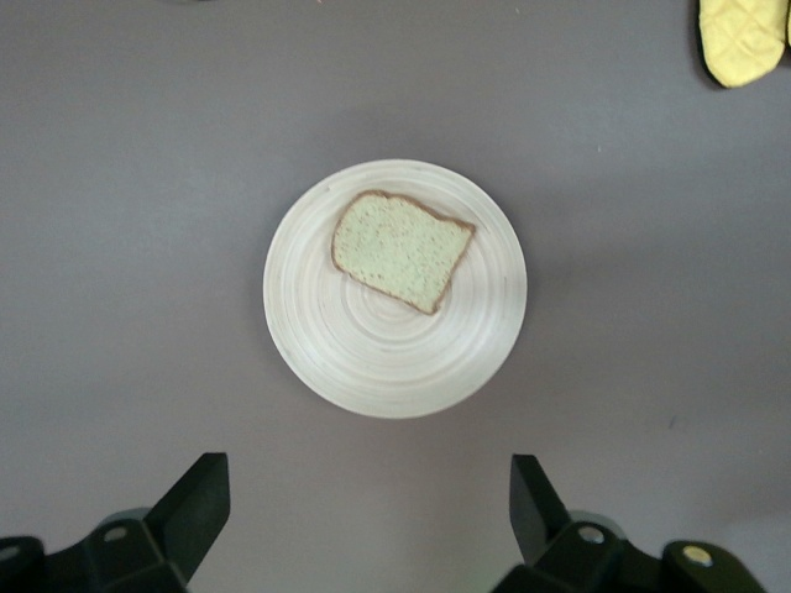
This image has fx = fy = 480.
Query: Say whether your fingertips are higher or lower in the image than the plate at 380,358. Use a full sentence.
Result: In the image, the fingertips appear lower than the plate at 380,358.
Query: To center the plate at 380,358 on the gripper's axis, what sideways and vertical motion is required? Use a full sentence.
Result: In the end effector's frame, pointing the fingers straight at the plate at 380,358 calls for a shift of 1.4 cm left and 4.4 cm down.
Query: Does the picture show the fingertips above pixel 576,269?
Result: No.
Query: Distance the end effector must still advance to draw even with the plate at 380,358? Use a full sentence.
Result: The remaining forward travel before the fingers are even with the plate at 380,358 is 41.9 cm.
